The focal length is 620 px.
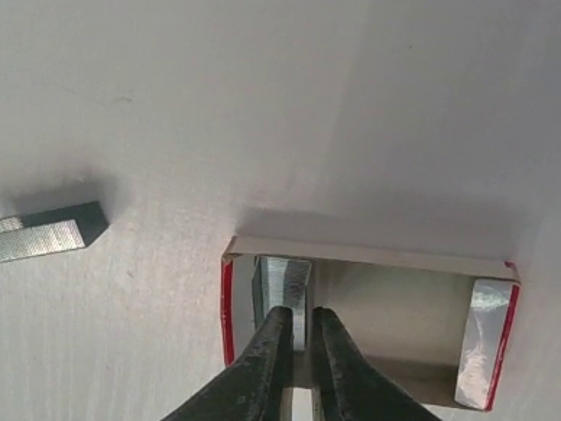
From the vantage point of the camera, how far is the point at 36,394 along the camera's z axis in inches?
7.47

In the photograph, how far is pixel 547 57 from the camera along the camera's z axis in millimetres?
124

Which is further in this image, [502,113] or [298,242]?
[298,242]

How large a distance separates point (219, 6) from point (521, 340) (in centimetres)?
10.6

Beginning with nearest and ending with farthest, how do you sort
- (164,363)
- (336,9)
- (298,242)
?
(336,9)
(298,242)
(164,363)

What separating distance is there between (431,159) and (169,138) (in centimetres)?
6.0

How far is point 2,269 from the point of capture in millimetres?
173

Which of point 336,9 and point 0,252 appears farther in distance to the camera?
point 0,252

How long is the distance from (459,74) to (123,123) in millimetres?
76

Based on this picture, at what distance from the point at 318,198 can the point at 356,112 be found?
0.02 meters

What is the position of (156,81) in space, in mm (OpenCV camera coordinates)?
(-27, -29, 142)

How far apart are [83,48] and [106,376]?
0.306ft

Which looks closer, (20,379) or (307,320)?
(307,320)

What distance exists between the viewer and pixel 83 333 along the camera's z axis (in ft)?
0.58

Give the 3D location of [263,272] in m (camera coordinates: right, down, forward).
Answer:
(-0.004, 0.015, 0.151)

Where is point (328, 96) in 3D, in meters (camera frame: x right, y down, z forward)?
(0.011, -0.025, 0.136)

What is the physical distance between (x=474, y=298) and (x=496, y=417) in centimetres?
4.1

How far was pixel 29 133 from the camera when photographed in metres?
0.15

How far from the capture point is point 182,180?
0.15 meters

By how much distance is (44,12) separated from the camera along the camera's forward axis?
0.14 meters

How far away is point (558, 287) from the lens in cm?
14.3

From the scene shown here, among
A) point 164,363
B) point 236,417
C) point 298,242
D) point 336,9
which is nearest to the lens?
point 236,417

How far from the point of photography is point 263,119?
5.54 inches
